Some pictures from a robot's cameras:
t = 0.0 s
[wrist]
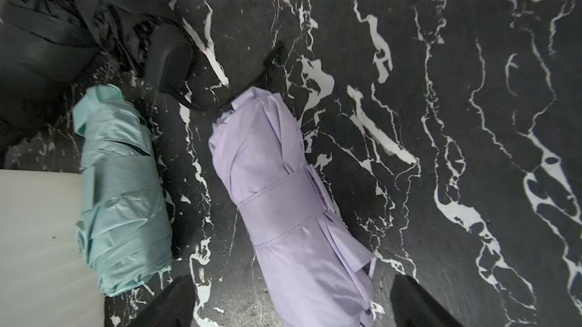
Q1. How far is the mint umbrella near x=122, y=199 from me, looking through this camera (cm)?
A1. 19.2

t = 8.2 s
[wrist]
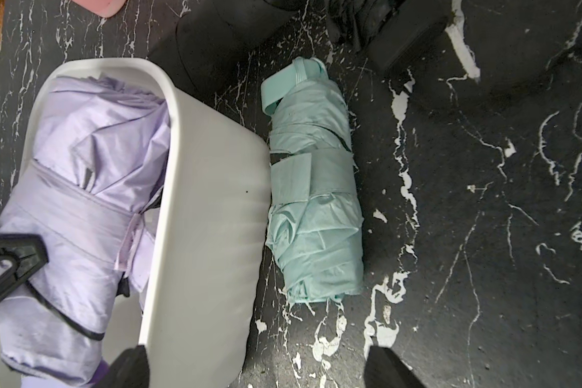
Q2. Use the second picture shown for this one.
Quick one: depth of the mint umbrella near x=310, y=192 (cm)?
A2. 22.0

